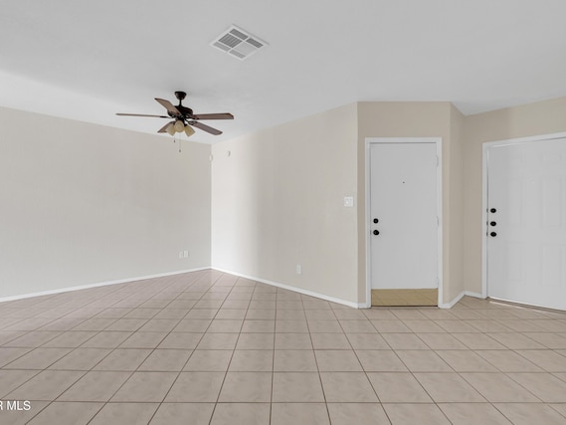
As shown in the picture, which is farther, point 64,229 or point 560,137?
point 64,229

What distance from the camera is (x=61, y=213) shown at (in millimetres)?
4132

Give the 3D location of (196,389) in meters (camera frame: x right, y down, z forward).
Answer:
(-0.61, 1.25, 1.88)

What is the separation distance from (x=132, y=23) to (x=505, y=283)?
5165mm

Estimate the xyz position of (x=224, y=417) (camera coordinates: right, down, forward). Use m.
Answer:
(-0.36, 1.25, 1.63)

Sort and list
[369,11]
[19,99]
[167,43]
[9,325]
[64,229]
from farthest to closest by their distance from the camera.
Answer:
[64,229]
[19,99]
[9,325]
[167,43]
[369,11]

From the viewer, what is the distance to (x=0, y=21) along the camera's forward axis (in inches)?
78.8

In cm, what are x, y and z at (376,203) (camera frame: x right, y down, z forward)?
(124, -12, 359)

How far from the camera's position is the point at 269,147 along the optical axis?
4.64 metres

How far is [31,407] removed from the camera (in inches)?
66.3

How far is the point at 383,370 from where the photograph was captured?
84.0 inches

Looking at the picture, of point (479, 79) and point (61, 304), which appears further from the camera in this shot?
point (61, 304)

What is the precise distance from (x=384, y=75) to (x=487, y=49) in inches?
34.2

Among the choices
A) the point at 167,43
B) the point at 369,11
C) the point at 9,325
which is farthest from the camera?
the point at 9,325

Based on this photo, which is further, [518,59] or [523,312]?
[523,312]

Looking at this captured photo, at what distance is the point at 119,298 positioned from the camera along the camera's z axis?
3.91 m

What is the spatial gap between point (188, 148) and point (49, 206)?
2520 millimetres

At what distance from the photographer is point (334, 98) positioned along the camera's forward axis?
11.2 feet

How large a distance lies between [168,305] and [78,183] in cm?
254

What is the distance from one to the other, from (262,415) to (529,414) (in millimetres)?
1648

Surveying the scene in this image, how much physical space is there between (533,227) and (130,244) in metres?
6.19

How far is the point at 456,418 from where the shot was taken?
5.37 ft

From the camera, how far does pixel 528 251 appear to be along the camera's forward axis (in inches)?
141
